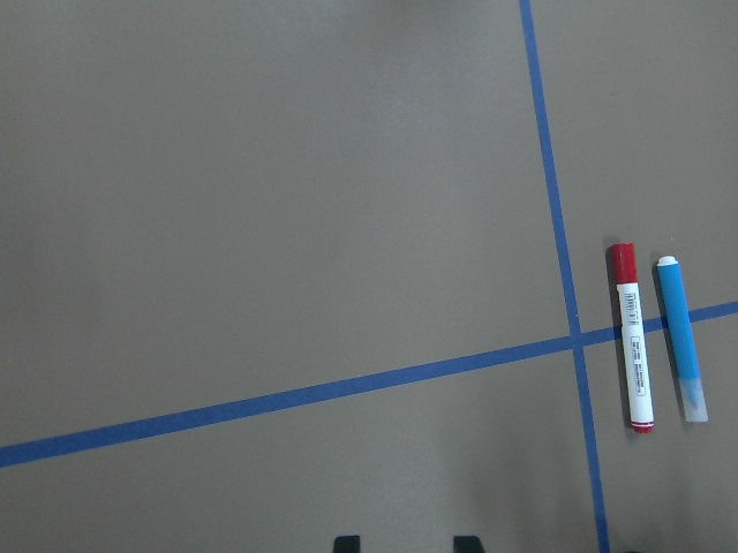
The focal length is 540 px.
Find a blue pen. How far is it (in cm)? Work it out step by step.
Position in the image: (670, 271)
Opposite edges: (666, 256), (698, 422)
Size in the image = √((698 − 666)² + (422 − 256)²) = 169 px
Real size ≈ 13.4 cm
Distance from the camera = focal length × real size ÷ size in the image = 540 × 13.4 ÷ 169 = 42.8 cm
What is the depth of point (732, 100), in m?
0.475
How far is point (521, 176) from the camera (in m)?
0.387
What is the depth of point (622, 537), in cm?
40.0
